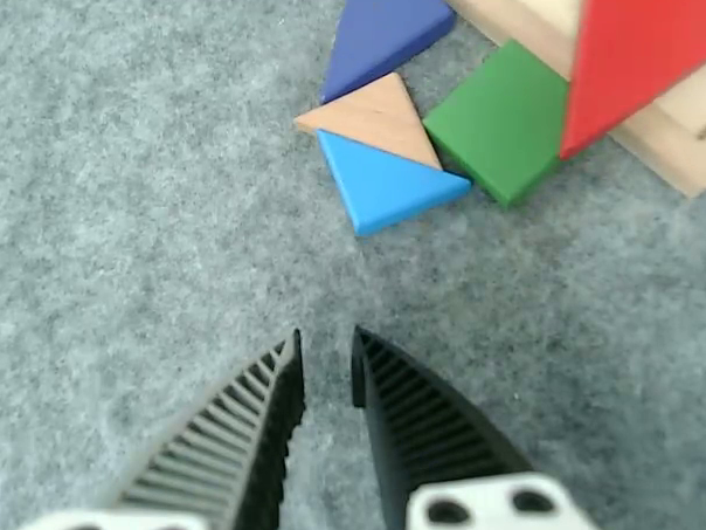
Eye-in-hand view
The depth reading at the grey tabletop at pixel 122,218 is 0.167 m.
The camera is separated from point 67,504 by 0.153 m.
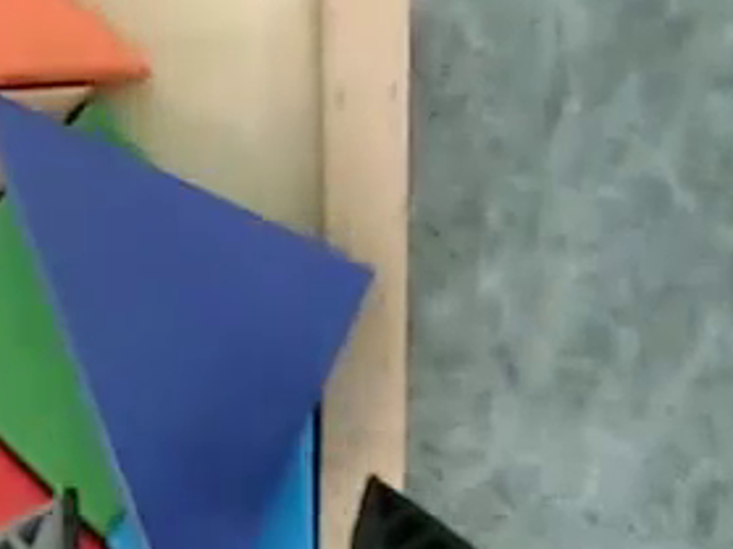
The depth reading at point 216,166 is 0.142 m.
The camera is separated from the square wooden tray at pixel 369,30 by 0.139 m.
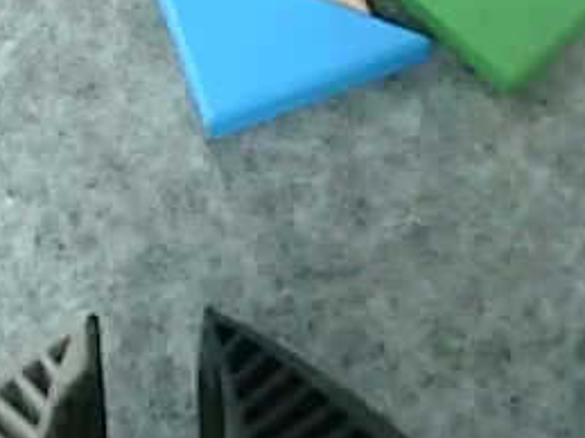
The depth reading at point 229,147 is 0.153 m.
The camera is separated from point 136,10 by 0.158 m.
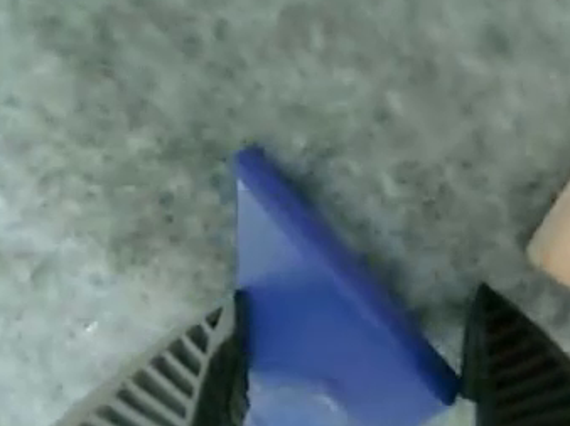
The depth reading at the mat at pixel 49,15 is 0.104 m.
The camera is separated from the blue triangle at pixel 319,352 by 0.113 m.
